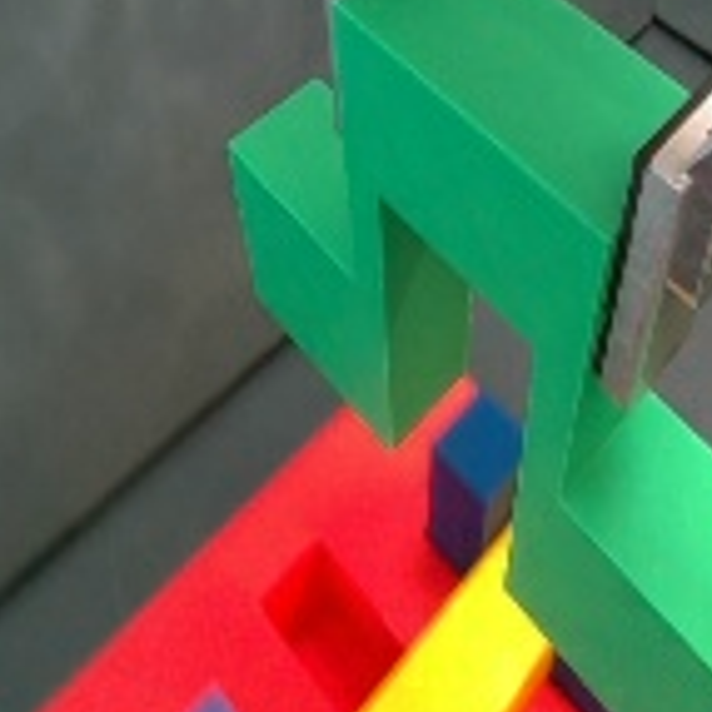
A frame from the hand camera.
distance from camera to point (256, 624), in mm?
roughly 331 millimeters
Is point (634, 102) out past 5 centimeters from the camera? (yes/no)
yes
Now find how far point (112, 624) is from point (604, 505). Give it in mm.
roughly 298 millimeters
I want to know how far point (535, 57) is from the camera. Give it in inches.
roughly 5.6 inches
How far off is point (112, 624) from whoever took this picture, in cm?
roughly 39.6 centimeters
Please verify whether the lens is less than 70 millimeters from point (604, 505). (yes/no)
no
